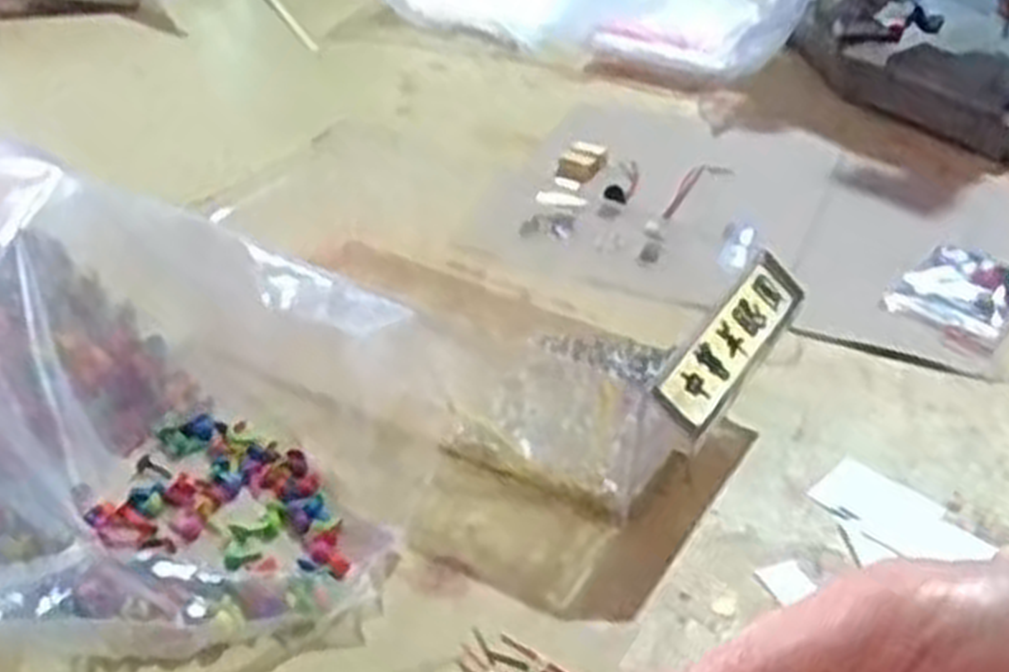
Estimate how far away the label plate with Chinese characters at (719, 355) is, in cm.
48.3
